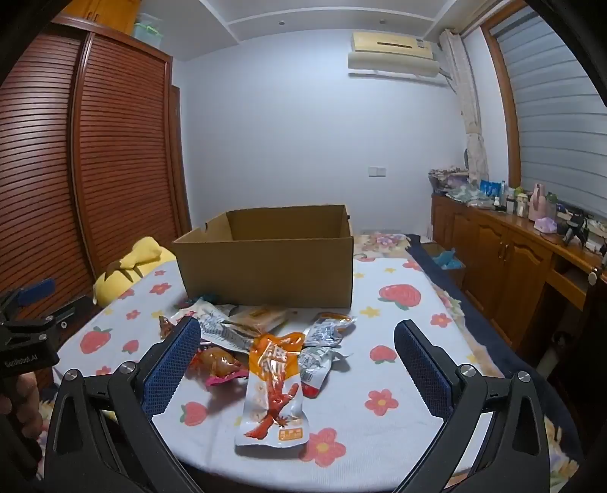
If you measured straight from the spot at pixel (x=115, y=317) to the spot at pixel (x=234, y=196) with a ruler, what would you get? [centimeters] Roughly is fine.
Best guess: 206 centimeters.
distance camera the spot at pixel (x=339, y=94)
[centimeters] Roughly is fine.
About 180 centimeters from the camera.
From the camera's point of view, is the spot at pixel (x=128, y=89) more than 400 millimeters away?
Yes.
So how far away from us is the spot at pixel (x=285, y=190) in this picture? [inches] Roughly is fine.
Estimated at 87 inches.
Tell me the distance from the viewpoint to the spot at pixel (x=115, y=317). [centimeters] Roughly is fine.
Depth: 36 centimeters.
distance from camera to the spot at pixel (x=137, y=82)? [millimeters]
The spot at pixel (x=137, y=82) sits about 785 millimeters away.
